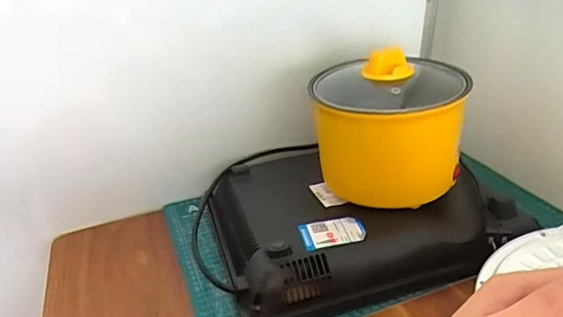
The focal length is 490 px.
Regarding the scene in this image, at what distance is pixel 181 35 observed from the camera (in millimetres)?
371

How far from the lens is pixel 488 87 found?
64.5 cm

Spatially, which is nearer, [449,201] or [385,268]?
[385,268]

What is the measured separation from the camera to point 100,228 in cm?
64.9

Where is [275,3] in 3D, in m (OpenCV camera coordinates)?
(-0.005, -0.115, 0.367)

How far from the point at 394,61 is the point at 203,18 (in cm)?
24.1

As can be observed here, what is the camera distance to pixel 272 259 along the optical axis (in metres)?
0.473

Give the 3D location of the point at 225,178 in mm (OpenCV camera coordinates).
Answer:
(-71, 26, 630)

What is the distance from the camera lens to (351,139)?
1.637ft

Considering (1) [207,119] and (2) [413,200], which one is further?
(1) [207,119]

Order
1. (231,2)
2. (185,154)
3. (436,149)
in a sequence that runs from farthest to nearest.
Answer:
1. (185,154)
2. (436,149)
3. (231,2)

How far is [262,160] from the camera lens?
683mm

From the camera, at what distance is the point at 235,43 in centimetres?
41.2

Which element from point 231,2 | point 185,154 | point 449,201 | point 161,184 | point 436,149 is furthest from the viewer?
point 161,184

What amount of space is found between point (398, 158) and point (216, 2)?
0.868 feet

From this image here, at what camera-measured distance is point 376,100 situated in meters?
0.578

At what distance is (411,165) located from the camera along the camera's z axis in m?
0.495

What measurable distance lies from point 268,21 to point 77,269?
406 millimetres

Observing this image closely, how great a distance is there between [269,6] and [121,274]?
1.257 feet

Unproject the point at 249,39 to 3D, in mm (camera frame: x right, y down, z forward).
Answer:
(-27, -101, 419)

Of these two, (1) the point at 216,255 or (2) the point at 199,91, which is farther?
(1) the point at 216,255

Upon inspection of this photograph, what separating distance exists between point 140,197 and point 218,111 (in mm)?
294

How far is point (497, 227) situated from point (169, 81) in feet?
1.191
